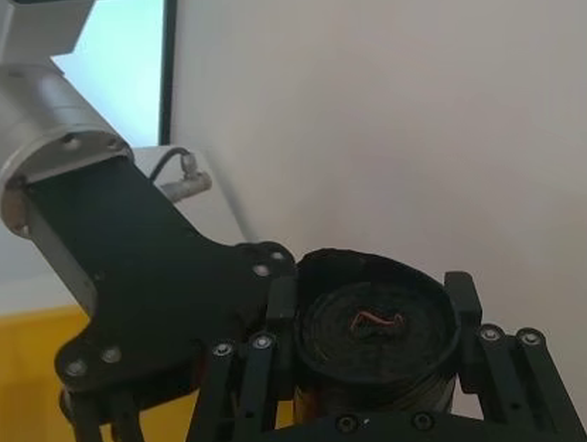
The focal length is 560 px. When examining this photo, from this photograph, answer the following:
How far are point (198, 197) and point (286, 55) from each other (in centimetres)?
23.2

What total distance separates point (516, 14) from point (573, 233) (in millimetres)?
111

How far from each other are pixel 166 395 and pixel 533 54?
219mm

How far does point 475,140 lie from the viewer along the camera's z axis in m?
0.30

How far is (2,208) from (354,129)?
0.845ft

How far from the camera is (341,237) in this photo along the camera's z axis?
1.497 feet

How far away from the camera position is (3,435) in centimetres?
43.3

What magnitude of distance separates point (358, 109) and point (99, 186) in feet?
0.76

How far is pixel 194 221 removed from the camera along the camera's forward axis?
644mm

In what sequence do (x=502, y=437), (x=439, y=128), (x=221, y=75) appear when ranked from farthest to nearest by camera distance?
(x=221, y=75) → (x=439, y=128) → (x=502, y=437)

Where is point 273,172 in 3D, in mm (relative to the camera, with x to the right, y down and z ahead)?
(-19, -50, 567)

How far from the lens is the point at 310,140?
486mm

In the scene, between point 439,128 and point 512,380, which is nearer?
point 512,380

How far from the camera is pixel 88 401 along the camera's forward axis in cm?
16.9

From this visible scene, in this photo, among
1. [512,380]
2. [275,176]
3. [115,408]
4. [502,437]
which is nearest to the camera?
[502,437]

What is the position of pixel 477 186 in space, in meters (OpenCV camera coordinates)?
(0.103, -0.019, 0.303)

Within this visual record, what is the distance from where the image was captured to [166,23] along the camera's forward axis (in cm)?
84.6

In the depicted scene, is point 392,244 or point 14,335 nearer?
point 392,244

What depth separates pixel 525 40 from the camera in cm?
25.9

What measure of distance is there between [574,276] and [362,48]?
221 mm

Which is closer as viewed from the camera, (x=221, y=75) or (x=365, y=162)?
(x=365, y=162)

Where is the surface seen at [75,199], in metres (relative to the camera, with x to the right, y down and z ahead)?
(-0.081, -0.009, 0.217)

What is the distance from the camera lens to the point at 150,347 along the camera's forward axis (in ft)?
0.58
